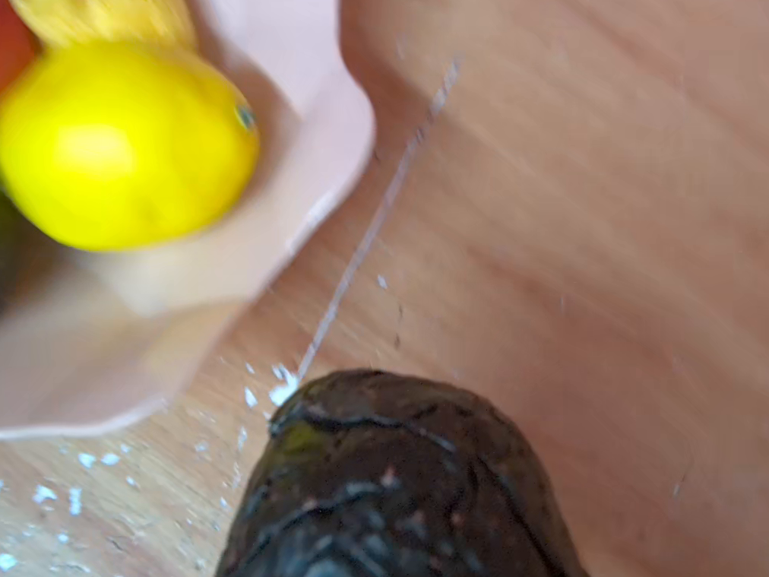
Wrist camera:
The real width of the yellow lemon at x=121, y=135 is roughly 7.7 cm.
